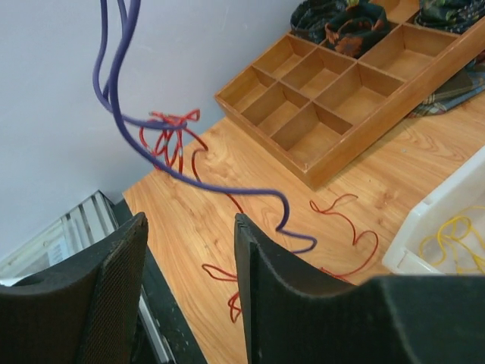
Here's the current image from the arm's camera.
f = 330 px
**What's the distance from the claw tips to the white bin near column 467, row 189 in mm?**
306 mm.

**How much more forward travel do the fingers need to be level with the compartmented wooden tray near column 315, row 101 in mm?**
304 mm.

**Looking at the gripper, is the compartmented wooden tray near column 315, row 101 off to its left or its right?**
Right.

